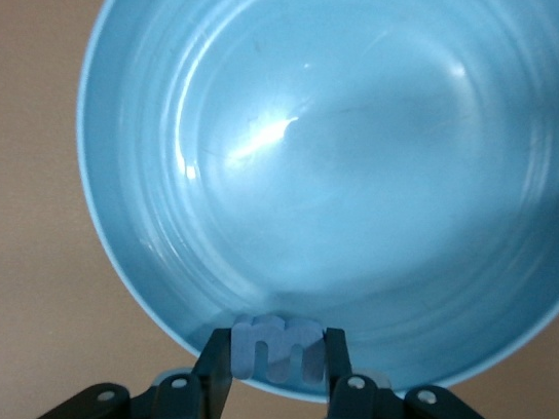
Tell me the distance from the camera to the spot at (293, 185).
16.9 cm

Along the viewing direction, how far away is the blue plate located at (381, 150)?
16.0 cm

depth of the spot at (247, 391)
19.8 cm

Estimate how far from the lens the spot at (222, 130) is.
17.1 cm

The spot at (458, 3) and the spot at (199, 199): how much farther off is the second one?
3.5 cm

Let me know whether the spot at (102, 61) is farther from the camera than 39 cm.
nope

